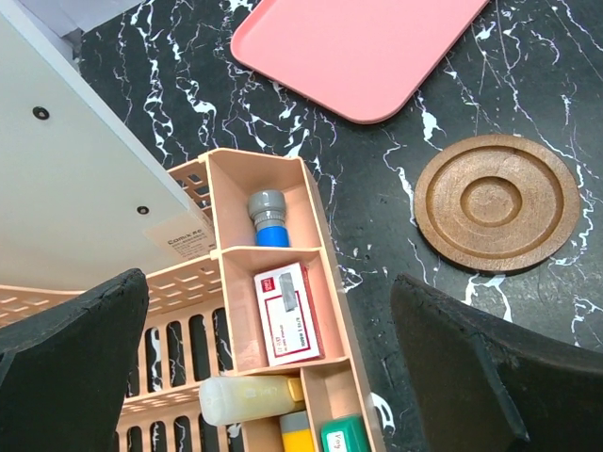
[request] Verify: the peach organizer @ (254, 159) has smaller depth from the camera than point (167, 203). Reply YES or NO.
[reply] NO
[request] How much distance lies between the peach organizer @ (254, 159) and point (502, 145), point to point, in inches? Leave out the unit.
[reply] 7.5
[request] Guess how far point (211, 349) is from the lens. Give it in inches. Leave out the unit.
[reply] 13.3
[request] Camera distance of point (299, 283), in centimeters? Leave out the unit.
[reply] 29.6
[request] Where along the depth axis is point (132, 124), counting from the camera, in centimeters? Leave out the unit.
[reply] 47.3
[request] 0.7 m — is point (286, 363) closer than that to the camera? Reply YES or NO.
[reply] YES
